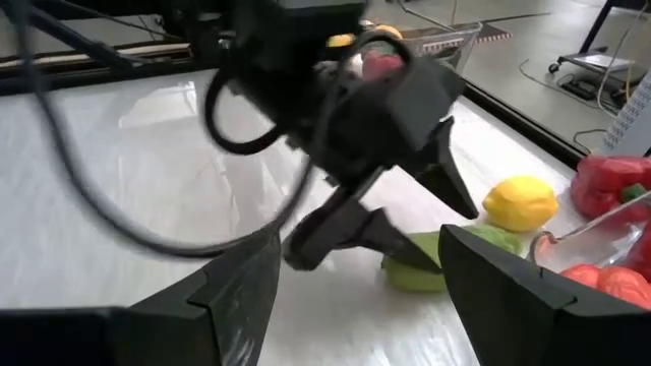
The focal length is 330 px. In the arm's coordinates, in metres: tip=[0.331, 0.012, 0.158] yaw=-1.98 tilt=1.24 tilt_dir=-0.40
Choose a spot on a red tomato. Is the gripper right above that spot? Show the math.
Red tomato: pixel (584, 272)
Where the gripper would land: below the picture
Gap right in the picture ≈ 0.166 m
Gap up in the picture ≈ 0.064 m
Picture right, in the arm's axes = (cos(yaw), sin(yaw)) = (cos(-1.98), sin(-1.98)) = (-0.398, -0.917)
Picture up, in the arm's axes = (-sin(yaw), cos(yaw)) = (0.917, -0.398)
Move = gap right × picture right + gap up × picture up = 0.166 × (-0.398, -0.917) + 0.064 × (0.917, -0.398) = (-0.007, -0.178) m
Goal = tip + move = (0.331, 0.012) + (-0.007, -0.178) = (0.324, -0.166) m
Distance to move = √((-0.007)² + (-0.178)²) = 0.178 m
Lined up (within 0.02 m)? 0.178 ≥ 0.02, so no
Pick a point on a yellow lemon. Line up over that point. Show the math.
Yellow lemon: pixel (521, 203)
Where the gripper would land: below the picture
Gap right in the picture ≈ 0.170 m
Gap up in the picture ≈ 0.156 m
Picture right, in the arm's axes = (cos(yaw), sin(yaw)) = (cos(-1.98), sin(-1.98)) = (-0.398, -0.917)
Picture up, in the arm's axes = (-sin(yaw), cos(yaw)) = (0.917, -0.398)
Move = gap right × picture right + gap up × picture up = 0.170 × (-0.398, -0.917) + 0.156 × (0.917, -0.398) = (0.075, -0.218) m
Goal = tip + move = (0.331, 0.012) + (0.075, -0.218) = (0.406, -0.206) m
Distance to move = √(0.075² + (-0.218)²) = 0.231 m
Lined up to begin with (within 0.02 m)? 0.231 ≥ 0.02, so no
